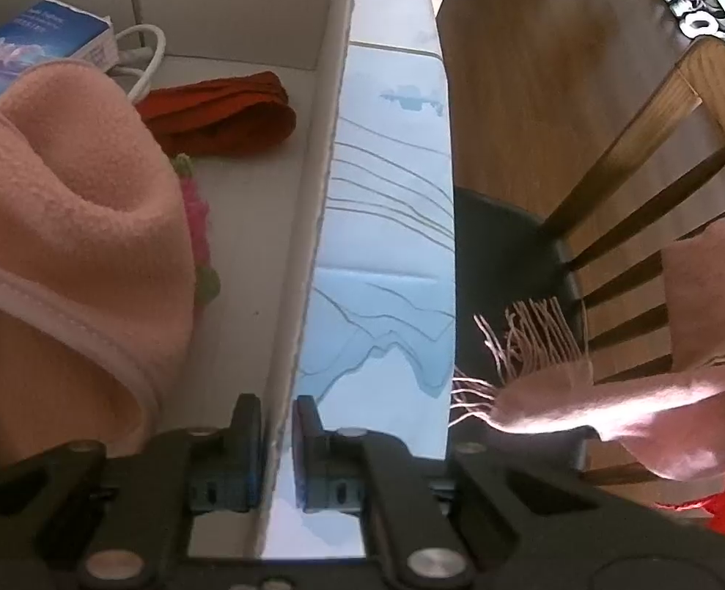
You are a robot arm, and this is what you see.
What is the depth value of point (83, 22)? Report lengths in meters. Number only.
0.18
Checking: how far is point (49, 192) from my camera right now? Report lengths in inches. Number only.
5
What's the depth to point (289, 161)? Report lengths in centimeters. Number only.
25
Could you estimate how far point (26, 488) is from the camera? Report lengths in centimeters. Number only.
7
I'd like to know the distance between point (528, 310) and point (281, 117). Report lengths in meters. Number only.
0.45
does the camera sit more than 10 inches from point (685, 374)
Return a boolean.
true
